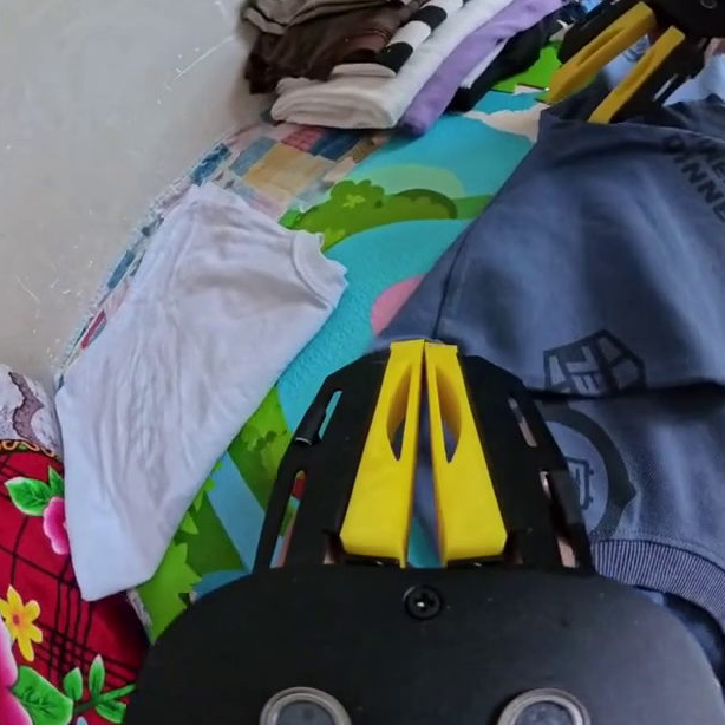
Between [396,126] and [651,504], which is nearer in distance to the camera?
[651,504]

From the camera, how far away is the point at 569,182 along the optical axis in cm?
18.4

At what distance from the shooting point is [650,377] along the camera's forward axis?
0.13 meters

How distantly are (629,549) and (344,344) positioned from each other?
8.72 inches

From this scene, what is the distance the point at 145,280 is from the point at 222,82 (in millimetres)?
316

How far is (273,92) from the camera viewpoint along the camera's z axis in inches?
16.54

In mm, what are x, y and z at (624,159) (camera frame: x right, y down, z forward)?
(187, -152, 164)

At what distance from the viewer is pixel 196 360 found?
0.884ft

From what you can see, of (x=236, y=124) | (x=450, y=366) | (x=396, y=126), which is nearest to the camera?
(x=450, y=366)

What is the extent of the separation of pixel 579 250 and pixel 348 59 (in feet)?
0.96

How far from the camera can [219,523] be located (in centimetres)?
24.1

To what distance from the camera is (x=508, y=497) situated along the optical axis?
0.215 ft

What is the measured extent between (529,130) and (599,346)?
23.0 cm

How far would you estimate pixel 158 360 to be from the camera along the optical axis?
11.99 inches

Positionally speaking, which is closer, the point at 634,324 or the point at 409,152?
the point at 634,324

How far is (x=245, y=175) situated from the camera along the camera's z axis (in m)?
0.41

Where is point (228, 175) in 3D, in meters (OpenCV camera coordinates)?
(-0.211, -0.268, 0.433)

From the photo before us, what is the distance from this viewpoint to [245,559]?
0.22m

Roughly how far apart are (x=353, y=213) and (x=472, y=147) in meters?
0.13

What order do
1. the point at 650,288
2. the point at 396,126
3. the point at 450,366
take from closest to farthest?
the point at 450,366 → the point at 650,288 → the point at 396,126

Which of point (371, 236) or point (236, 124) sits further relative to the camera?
point (236, 124)

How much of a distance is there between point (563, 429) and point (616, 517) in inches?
2.25

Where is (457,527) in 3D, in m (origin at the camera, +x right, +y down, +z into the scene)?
(0.019, 0.035, 0.063)
